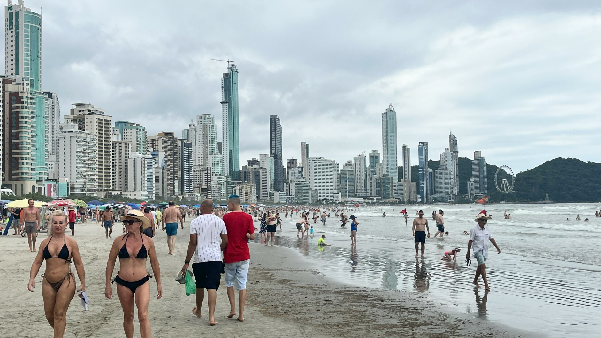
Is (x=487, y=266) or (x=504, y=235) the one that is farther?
(x=504, y=235)

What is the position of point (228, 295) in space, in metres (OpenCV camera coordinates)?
(-0.98, 1.73, 6.45)

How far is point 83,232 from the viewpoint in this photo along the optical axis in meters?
27.7

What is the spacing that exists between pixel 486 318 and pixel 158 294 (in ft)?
16.5

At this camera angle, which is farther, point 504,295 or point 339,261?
point 339,261

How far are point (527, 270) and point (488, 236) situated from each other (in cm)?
433

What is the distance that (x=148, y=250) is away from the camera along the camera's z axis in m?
4.92

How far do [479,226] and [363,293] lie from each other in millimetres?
2763

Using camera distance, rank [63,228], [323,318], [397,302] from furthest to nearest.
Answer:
[397,302] → [323,318] → [63,228]

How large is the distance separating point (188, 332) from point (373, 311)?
3.04 metres

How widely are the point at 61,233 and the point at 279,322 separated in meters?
3.09

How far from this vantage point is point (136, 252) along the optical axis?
15.8ft

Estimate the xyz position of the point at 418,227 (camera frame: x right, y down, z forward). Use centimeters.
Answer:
(383, 190, 1531)

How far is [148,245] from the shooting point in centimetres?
491

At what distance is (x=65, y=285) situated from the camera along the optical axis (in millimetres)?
4734

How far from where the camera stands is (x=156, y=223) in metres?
28.3

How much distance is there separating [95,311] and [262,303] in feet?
8.46

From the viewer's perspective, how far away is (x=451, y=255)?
592 inches

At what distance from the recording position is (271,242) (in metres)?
22.1

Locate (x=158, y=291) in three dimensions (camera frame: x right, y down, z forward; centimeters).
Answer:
(-149, 128, 496)

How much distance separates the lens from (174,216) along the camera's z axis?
1383 cm

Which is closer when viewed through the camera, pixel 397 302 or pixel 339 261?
pixel 397 302

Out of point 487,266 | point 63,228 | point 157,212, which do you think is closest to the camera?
point 63,228
